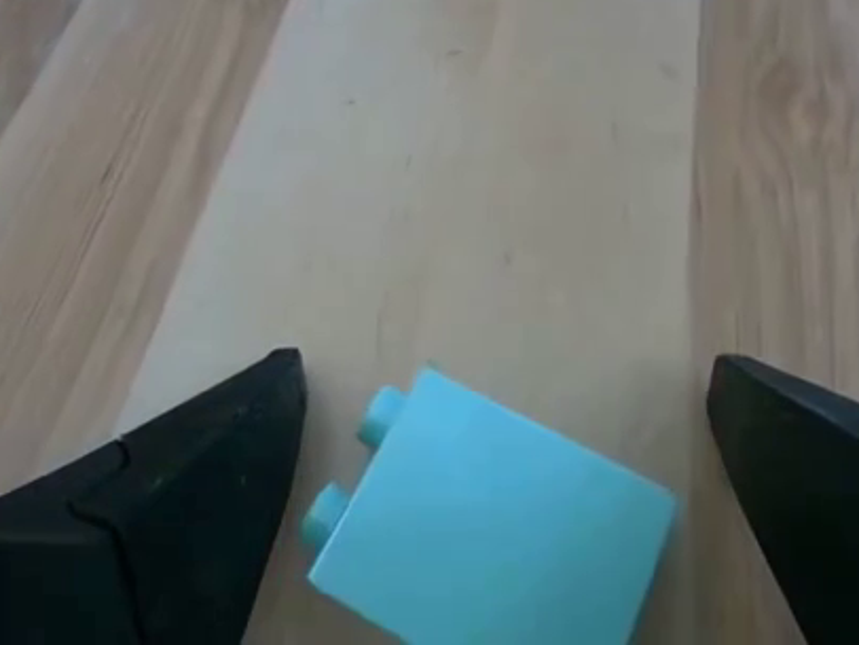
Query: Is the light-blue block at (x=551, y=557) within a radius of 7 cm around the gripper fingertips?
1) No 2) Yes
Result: 2
